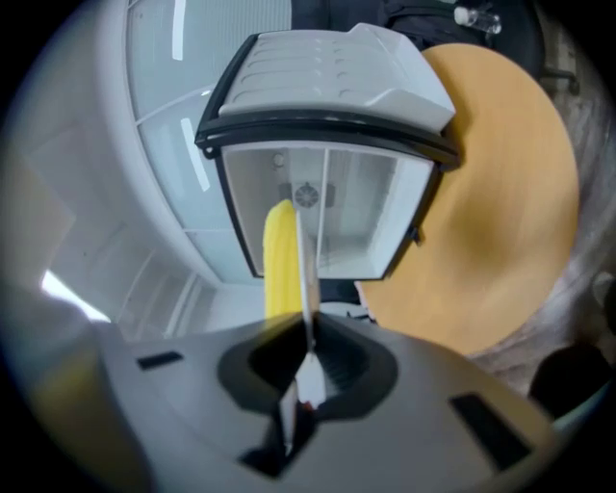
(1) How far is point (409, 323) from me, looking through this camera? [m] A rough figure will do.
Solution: The depth is 0.34 meters.
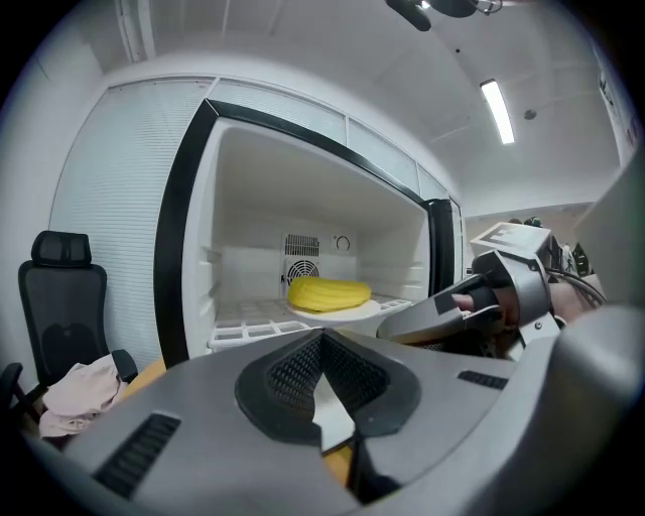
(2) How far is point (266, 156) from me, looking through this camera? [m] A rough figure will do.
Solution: The depth is 0.13 meters.
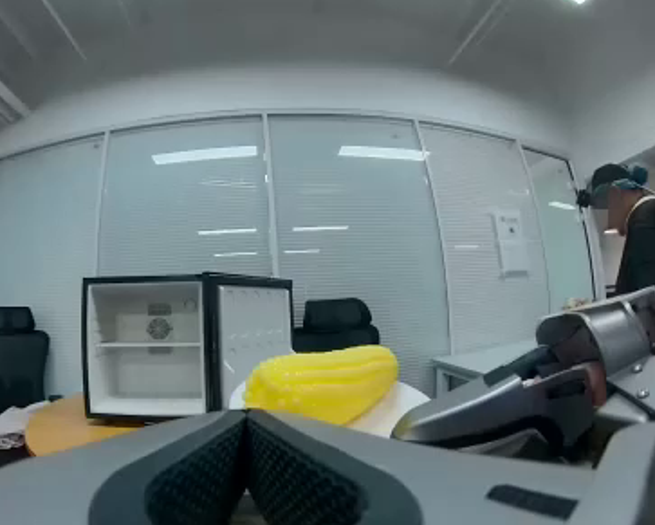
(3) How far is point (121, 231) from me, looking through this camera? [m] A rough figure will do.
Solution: The depth is 1.28 meters.
